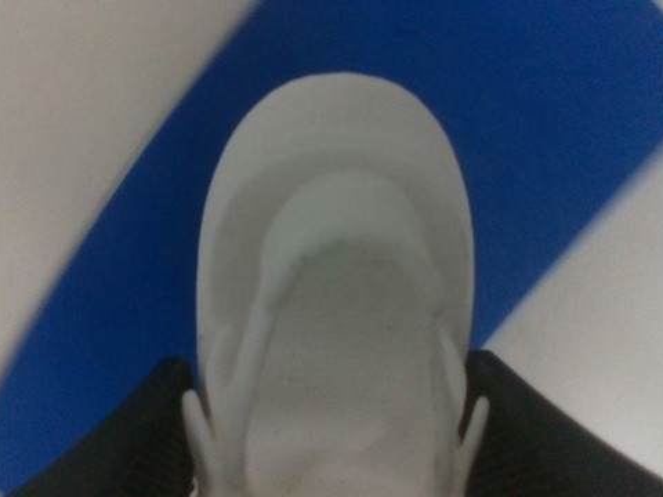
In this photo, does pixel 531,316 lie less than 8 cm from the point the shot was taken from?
No.
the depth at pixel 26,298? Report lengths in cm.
16.4
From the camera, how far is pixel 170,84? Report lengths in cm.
15.1
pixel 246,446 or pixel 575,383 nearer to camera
pixel 246,446
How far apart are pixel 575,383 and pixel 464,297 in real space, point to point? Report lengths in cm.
4.1
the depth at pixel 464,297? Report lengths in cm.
16.7
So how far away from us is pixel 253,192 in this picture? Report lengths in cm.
14.2
